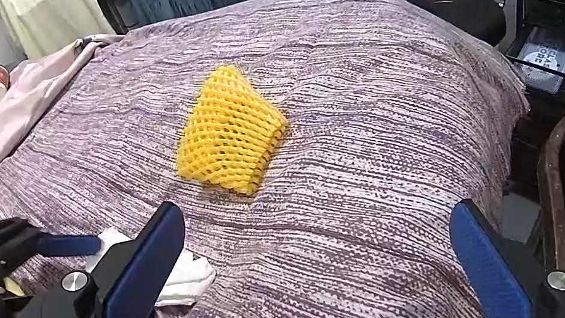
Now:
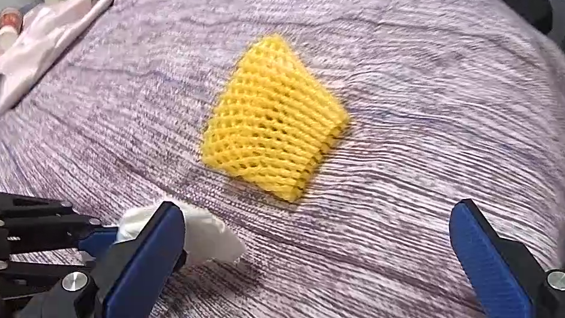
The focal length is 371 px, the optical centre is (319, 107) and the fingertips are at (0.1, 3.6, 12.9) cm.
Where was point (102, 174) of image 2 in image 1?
[96, 195]
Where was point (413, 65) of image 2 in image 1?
[339, 75]
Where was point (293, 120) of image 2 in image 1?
[245, 129]
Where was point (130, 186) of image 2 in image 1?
[121, 203]
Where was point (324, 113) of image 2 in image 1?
[267, 120]
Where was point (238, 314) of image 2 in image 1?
[210, 286]
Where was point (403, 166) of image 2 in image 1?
[328, 151]
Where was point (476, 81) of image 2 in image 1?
[391, 80]
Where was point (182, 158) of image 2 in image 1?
[162, 176]
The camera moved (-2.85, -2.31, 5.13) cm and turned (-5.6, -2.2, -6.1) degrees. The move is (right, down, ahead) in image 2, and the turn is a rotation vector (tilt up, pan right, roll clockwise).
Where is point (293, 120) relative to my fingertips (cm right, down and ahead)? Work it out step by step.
Same point in image 1: (245, 129)
Lens distortion: small
With the camera's turn undone = (245, 129) rotated by (5.6, 2.2, 6.1) degrees = (260, 86)
Disparity in y = 86 - 120 = -34 px
Pixels from centre = 86 - 107 = -21 px
Depth = (focal length * move down - pixels from centre * move ahead) / disparity = (371 * (-2.31) - (-21) * 5.13) / (-34) = (-857.01 - (-107.73)) / (-34) = -749.28 / (-34) = 22.0 cm
Right of the camera = (x - centre x) * depth / focal length = (293 - 319) * 22.0 / 371 = -1.5 cm
Down from the camera = (y - centre y) * depth / focal length = (120 - 107) * 22.0 / 371 = 0.8 cm
Offset = (right, down, depth) - fingertips = (-1.5, 0.8, 22.0) - (0.1, 3.6, 12.9) = (-1.6, -2.8, 9.1) cm
Would the fingertips close on that exact spot? no
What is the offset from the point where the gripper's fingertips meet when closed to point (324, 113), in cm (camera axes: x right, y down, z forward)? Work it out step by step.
Same point in image 1: (267, 120)
Lens distortion: small
With the camera's turn undone = (267, 120) rotated by (5.6, 2.2, 6.1) degrees = (282, 79)
Disparity in x = 282 - 324 = -42 px
Pixels from centre = 282 - 319 = -37 px
Depth = (focal length * move right - pixels from centre * move ahead) / disparity = (371 * (-2.85) - (-37) * 5.13) / (-42) = (-1057.35 - (-189.81)) / (-42) = -867.54 / (-42) = 20.7 cm
Right of the camera = (x - centre x) * depth / focal length = (324 - 319) * 20.7 / 371 = 0.3 cm
Down from the camera = (y - centre y) * depth / focal length = (113 - 107) * 20.7 / 371 = 0.3 cm
Offset = (right, down, depth) - fingertips = (0.3, 0.3, 20.7) - (0.1, 3.6, 12.9) = (0.2, -3.3, 7.8) cm
Would the fingertips close on that exact spot? no
